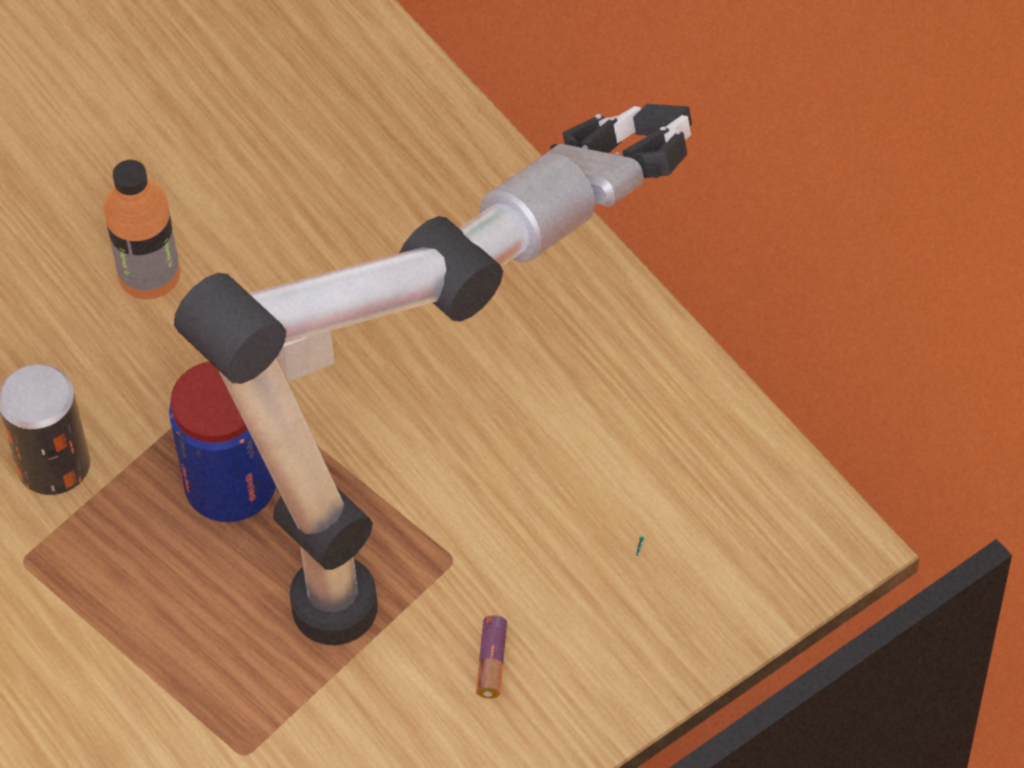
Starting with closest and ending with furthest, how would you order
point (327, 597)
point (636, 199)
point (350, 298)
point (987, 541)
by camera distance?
point (350, 298)
point (327, 597)
point (987, 541)
point (636, 199)

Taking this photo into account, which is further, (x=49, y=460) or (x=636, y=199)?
(x=636, y=199)

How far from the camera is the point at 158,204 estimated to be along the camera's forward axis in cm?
302.5

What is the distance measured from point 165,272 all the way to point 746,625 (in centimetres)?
62.7

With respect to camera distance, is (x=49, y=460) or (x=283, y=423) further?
(x=49, y=460)

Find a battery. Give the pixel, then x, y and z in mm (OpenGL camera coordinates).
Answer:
[491, 657], at (-17, -233, -2888)

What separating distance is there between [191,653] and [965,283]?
4.274ft

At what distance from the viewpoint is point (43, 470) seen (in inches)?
116.76

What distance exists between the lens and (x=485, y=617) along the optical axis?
9.558 ft

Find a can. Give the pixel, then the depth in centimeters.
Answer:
(44, 429), 291.0 centimeters

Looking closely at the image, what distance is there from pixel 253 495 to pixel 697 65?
1287 mm

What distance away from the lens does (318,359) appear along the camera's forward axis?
10.030ft

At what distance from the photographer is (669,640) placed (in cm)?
291.7

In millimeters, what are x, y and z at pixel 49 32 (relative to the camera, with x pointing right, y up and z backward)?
(-448, 340, -3284)

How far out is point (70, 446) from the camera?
2954 millimetres

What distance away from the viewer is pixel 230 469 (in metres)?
2.907

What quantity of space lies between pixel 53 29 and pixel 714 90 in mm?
1023

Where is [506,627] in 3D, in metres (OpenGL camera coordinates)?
(-0.005, -0.209, -2.913)

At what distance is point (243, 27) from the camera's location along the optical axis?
3.282 metres
